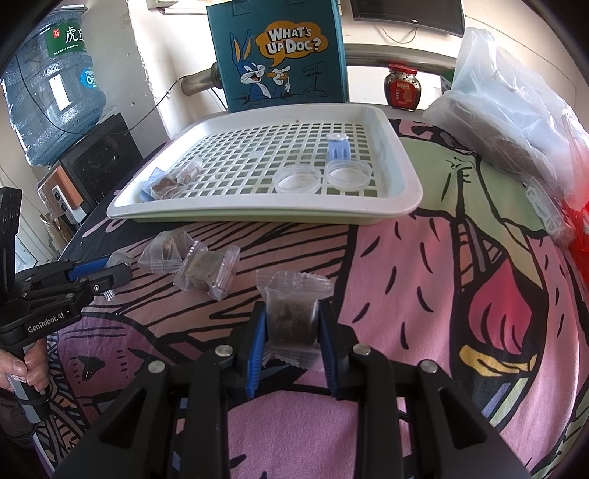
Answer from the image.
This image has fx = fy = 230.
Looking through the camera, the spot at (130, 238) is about 209 mm away.
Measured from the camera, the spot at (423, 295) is 122 mm away.
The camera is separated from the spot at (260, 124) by 323 mm.
